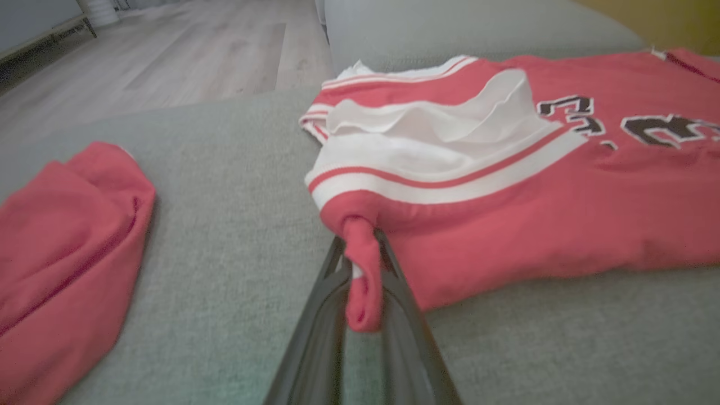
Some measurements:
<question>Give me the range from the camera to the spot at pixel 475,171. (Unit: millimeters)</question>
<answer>138mm</answer>
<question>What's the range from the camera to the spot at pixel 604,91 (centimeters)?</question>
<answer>21.9cm</answer>
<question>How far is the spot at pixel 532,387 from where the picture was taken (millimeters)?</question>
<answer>91mm</answer>
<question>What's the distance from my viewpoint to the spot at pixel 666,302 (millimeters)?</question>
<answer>105mm</answer>
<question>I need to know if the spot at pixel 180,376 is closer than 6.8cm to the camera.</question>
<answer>no</answer>
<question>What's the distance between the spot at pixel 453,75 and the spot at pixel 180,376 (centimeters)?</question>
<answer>28.1cm</answer>
